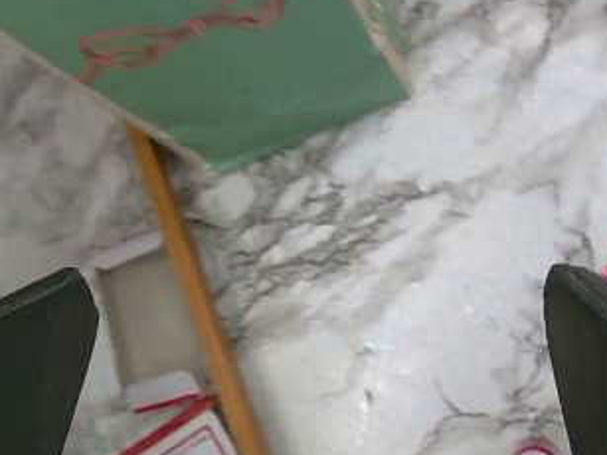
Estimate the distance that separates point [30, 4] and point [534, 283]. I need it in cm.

approx. 23 cm

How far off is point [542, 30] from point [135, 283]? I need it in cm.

approx. 23 cm

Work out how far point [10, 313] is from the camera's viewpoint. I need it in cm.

approx. 12 cm

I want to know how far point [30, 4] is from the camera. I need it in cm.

approx. 24 cm

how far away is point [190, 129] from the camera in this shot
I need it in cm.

approx. 34 cm

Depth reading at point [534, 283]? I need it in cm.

approx. 34 cm

